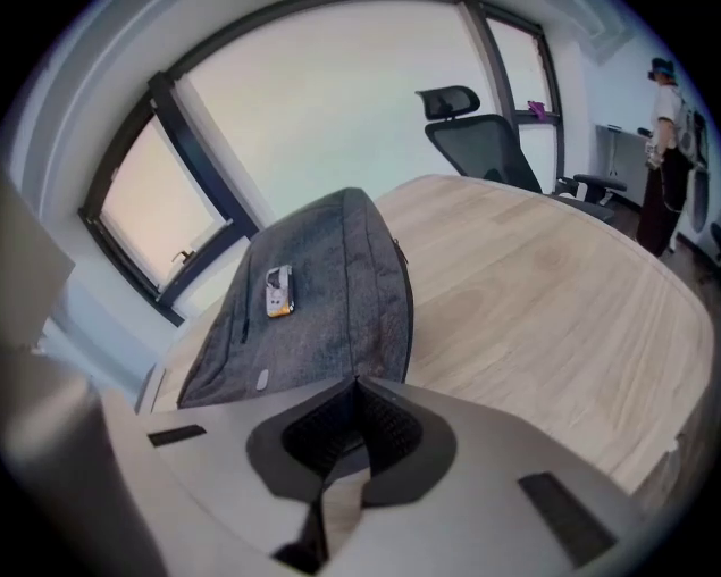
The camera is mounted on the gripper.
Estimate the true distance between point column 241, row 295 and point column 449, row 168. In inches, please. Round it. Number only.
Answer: 44
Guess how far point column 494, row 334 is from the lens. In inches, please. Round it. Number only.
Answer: 5
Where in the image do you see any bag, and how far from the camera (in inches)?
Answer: column 315, row 299, 8 inches
